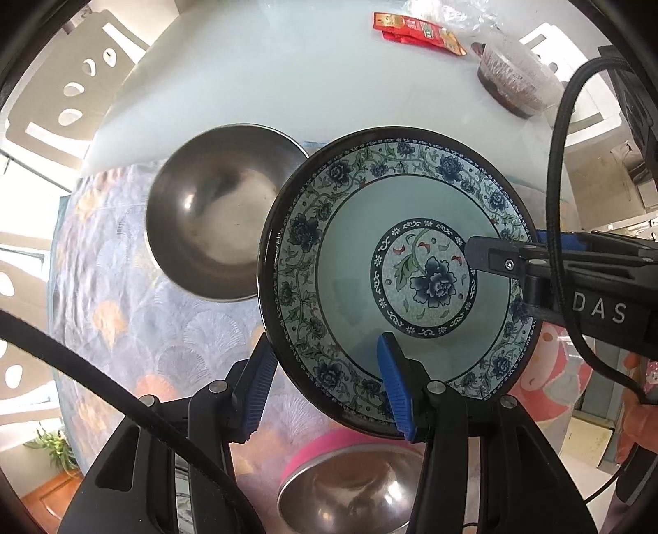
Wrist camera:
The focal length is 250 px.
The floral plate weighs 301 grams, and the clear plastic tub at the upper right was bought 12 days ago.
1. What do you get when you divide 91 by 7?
13
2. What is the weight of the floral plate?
The floral plate weighs 301 grams.
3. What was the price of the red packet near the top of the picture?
Can't tell from the photo
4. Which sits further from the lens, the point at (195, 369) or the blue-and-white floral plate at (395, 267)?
The point at (195, 369)
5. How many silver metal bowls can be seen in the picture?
Two
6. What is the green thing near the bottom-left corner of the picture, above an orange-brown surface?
A leafy plant
